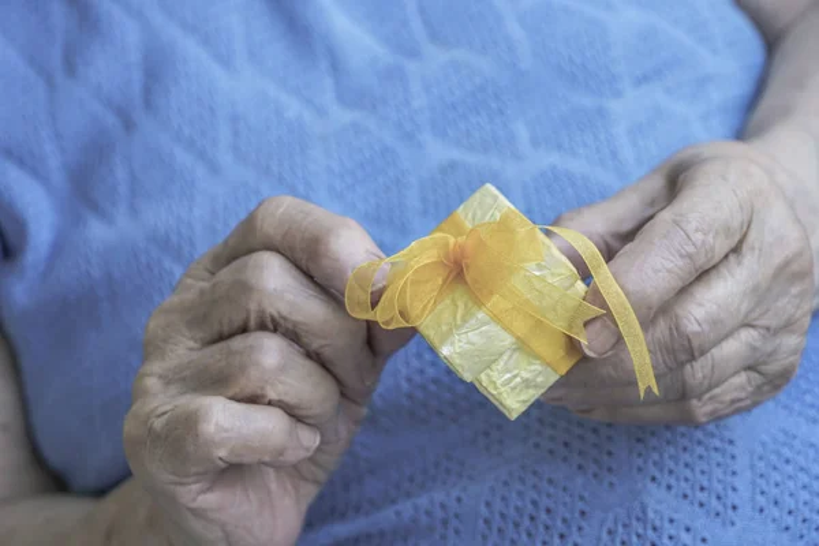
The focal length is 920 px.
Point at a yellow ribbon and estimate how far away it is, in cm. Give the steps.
Pixel: (498, 288)
Opposite edges: (359, 266), (635, 318)
Span in pixels = √((635 - 359)² + (318 - 266)²) = 281 px
True span ≈ 8.7 cm
Depth = focal length · true span / span in pixels = 920 · 8.7 / 281 = 28.5 cm
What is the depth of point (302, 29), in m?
0.392
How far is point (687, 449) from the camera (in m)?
0.325
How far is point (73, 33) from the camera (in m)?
0.385
